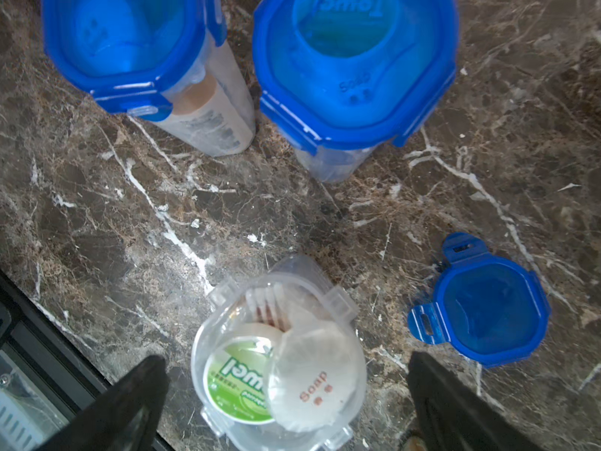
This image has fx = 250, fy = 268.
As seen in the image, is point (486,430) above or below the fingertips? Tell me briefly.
Point (486,430) appears below the fingertips in the image.
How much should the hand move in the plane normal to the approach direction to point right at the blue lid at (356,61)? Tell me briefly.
You'd move 2.8 centimeters right and 9.7 centimeters up.
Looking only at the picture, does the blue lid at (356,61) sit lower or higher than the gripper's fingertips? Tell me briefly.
The blue lid at (356,61) is higher in the picture.
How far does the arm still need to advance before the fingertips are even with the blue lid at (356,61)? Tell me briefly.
6.1 centimeters in the pointing direction.
